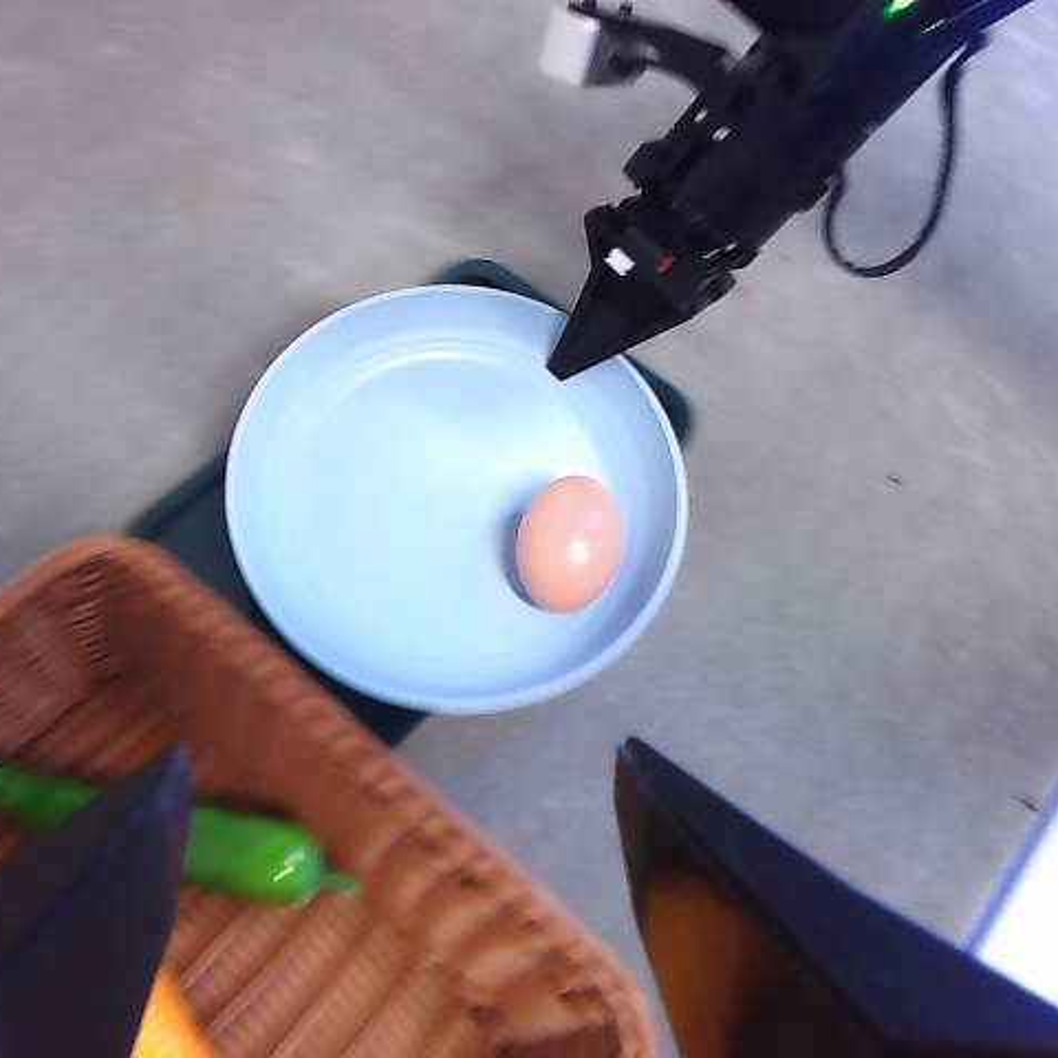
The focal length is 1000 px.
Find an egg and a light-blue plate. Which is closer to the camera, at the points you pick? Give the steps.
Egg: pixel (574, 527), depth ≈ 45.1 cm
Light-blue plate: pixel (397, 439), depth ≈ 50.7 cm
Comparison: 45.1 < 50.7
Closer to the camera: egg
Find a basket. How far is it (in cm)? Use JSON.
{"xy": [117, 660], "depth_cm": 44.1}
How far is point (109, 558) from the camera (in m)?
0.411
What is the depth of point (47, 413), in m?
0.525
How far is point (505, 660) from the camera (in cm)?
45.3
